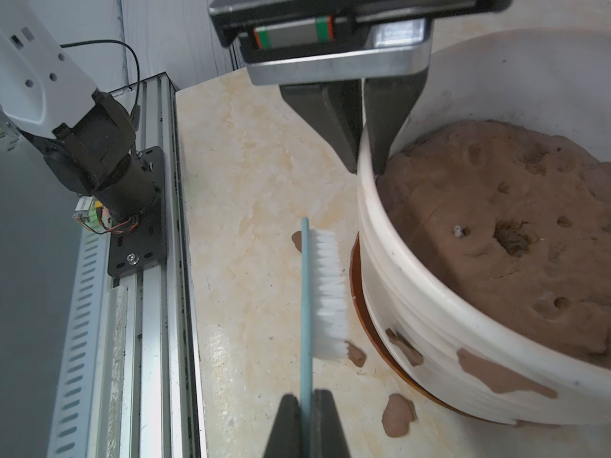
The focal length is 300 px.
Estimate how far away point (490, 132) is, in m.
0.207
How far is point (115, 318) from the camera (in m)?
0.331
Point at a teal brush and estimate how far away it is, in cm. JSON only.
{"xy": [323, 283], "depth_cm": 11.6}
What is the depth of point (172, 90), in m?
0.581
